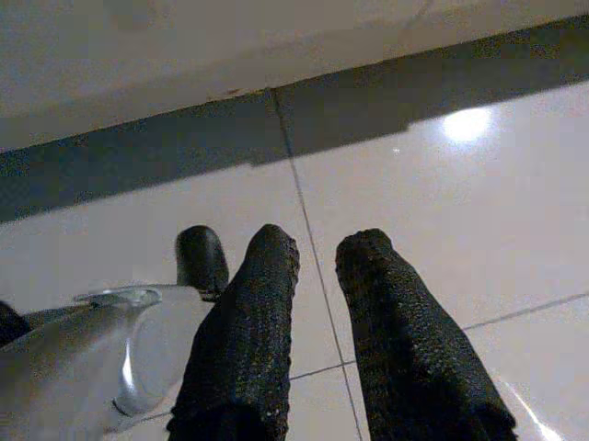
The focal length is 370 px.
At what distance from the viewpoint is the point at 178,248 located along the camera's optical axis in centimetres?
57.9

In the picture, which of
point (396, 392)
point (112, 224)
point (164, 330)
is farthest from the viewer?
point (112, 224)

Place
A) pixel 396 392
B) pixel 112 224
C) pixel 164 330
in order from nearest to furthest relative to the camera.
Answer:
pixel 396 392
pixel 164 330
pixel 112 224

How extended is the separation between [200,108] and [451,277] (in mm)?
497

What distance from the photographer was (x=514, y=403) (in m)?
0.622

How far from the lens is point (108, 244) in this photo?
22.47 inches

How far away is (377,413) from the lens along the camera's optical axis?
6.7 centimetres

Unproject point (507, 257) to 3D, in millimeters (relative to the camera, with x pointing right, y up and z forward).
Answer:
(362, -73, 622)

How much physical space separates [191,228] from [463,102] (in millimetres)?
492

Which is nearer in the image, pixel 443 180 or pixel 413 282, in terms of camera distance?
pixel 413 282

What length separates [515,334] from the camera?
625 millimetres

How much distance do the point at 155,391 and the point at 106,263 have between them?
0.382 m

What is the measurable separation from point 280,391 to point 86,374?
0.615 feet

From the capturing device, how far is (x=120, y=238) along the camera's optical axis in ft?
1.874

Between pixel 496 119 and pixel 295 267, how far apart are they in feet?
2.130

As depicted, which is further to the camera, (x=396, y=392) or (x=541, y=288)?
(x=541, y=288)

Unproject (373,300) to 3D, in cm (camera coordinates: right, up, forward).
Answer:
(1.6, -1.7, 7.4)

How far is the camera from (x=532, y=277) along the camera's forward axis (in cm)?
62.5

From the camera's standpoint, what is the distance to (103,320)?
232 millimetres

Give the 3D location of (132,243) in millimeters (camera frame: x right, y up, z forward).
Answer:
(-253, -44, 572)

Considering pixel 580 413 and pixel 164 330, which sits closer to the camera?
pixel 164 330

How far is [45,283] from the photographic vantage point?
566 mm

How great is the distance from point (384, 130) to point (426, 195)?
0.127m
